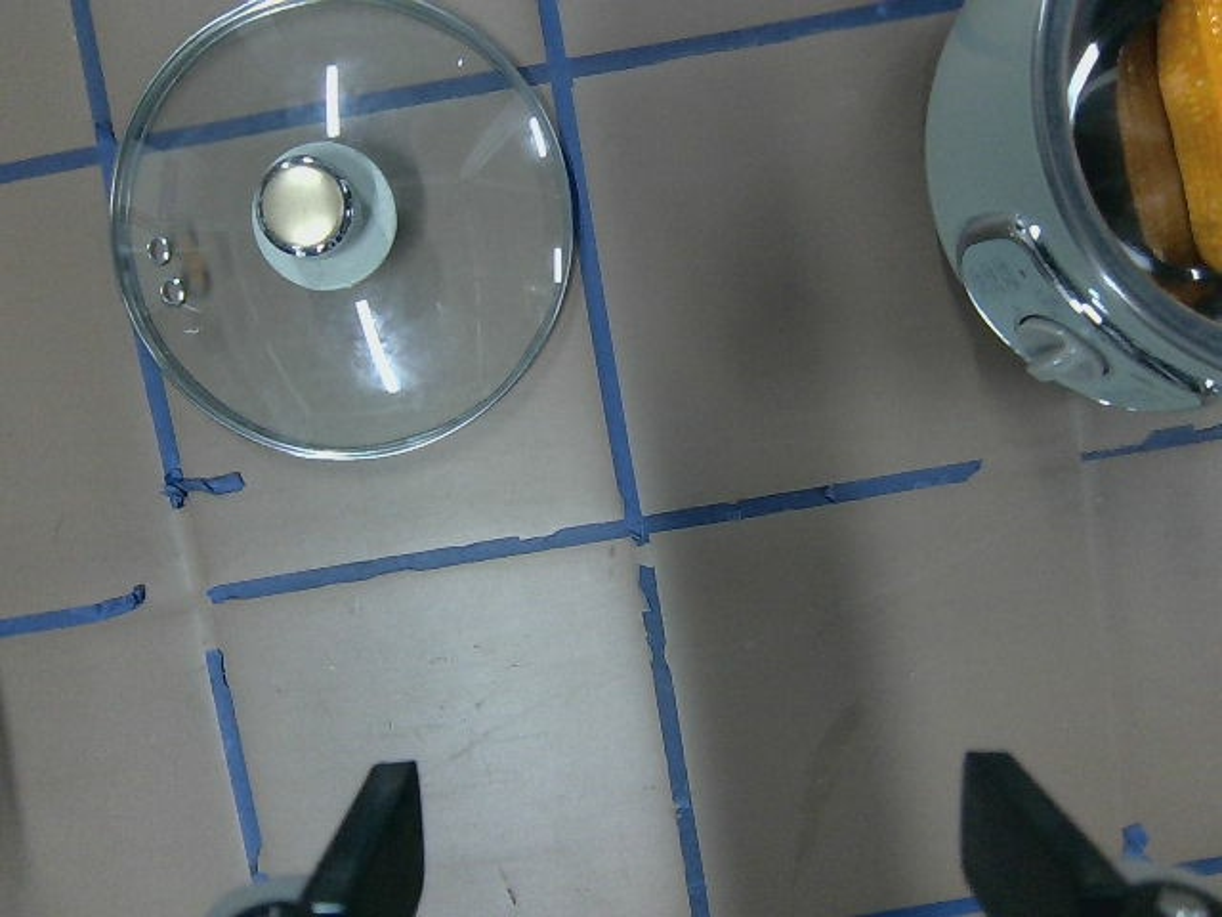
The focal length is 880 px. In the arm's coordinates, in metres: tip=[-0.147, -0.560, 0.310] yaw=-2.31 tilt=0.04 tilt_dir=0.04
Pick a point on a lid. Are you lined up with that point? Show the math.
Lid: pixel (340, 209)
Spot straight below the gripper: (655, 522)
Offset right in the image ≈ -0.144 m
Offset up in the image ≈ 0.155 m
Image right, in the arm's axes = (cos(yaw), sin(yaw)) = (cos(-2.31), sin(-2.31)) = (-0.674, -0.739)
Image up, in the arm's axes = (-sin(yaw), cos(yaw)) = (0.739, -0.674)
Move = offset right * image right + offset up * image up = -0.144 * (-0.674, -0.739) + 0.155 * (0.739, -0.674) = (0.212, 0.002) m
New position = tip + move = (-0.147, -0.560) + (0.212, 0.002) = (0.065, -0.558) m
Length of the move = sqrt(0.212^2 + 0.002^2) = 0.212 m
Lined up (within 0.02 m)? 0.212 >= 0.02, so no
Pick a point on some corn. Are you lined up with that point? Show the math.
Corn: pixel (1186, 42)
Spot straight below the gripper: (655, 522)
Offset right in the image ≈ 0.226 m
Offset up in the image ≈ 0.215 m
Image right, in the arm's axes = (cos(yaw), sin(yaw)) = (cos(-2.31), sin(-2.31)) = (-0.674, -0.739)
Image up, in the arm's axes = (-sin(yaw), cos(yaw)) = (0.739, -0.674)
Move = offset right * image right + offset up * image up = 0.226 * (-0.674, -0.739) + 0.215 * (0.739, -0.674) = (0.007, -0.312) m
New position = tip + move = (-0.147, -0.560) + (0.007, -0.312) = (-0.140, -0.872) m
Length of the move = sqrt(0.007^2 + (-0.312)^2) = 0.312 m
Lined up (within 0.02 m)? 0.312 >= 0.02, so no
